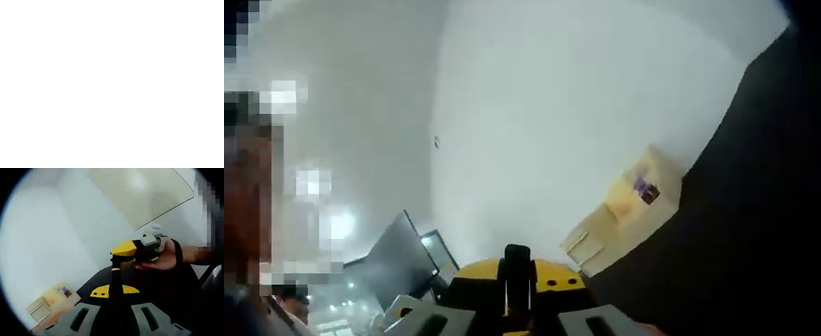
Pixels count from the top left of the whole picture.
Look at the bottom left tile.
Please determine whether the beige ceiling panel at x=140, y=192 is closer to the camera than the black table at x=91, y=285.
Yes

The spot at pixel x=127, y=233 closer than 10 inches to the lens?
No

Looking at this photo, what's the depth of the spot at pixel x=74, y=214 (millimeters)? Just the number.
631

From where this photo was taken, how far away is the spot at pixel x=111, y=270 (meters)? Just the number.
0.530

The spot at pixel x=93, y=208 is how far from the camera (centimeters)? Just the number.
52.1

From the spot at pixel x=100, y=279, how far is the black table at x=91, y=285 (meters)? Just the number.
0.074

